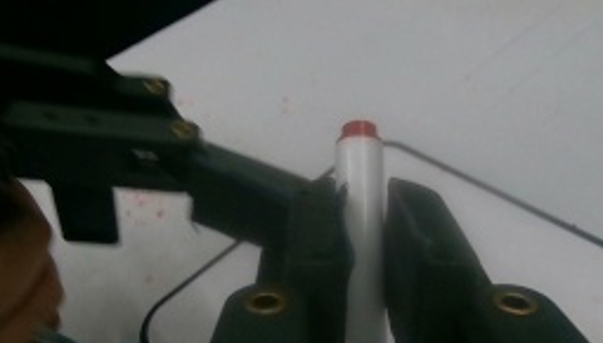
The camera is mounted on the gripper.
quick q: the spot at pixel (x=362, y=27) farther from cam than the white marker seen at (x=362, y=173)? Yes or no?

Yes.

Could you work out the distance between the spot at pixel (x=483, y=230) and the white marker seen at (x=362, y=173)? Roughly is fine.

13 cm.

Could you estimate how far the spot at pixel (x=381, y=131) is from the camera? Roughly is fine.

29 cm.

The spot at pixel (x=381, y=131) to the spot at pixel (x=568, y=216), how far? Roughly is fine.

11 cm.

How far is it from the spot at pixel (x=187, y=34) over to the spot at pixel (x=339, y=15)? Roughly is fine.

13 cm.

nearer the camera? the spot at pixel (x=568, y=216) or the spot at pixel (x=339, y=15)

The spot at pixel (x=568, y=216).

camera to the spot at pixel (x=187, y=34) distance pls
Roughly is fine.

45 cm.

